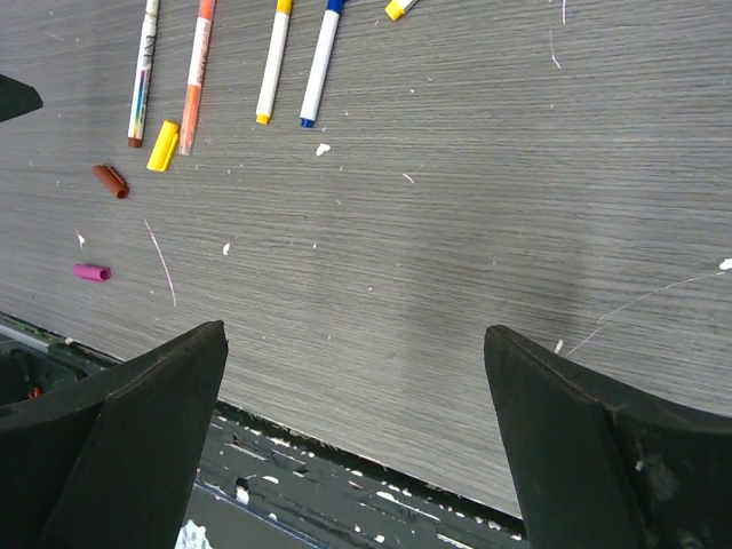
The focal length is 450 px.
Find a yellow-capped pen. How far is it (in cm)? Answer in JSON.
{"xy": [263, 119], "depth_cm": 30.7}
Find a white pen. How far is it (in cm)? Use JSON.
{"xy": [149, 33], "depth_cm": 36.1}
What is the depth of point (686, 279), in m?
0.202
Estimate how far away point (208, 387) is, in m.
0.135
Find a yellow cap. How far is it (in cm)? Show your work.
Position in the image: (166, 143)
Opposite edges: (156, 170), (174, 122)
Apparent size = sqrt((174 - 156)^2 + (170 - 122)^2) = 51 px
Real size ≈ 4.1 cm
Distance from the camera = focal length * real size / apparent size = 450 * 4.1 / 51 = 36.2 cm
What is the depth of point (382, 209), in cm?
27.3
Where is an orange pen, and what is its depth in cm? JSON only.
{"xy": [201, 39], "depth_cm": 33.2}
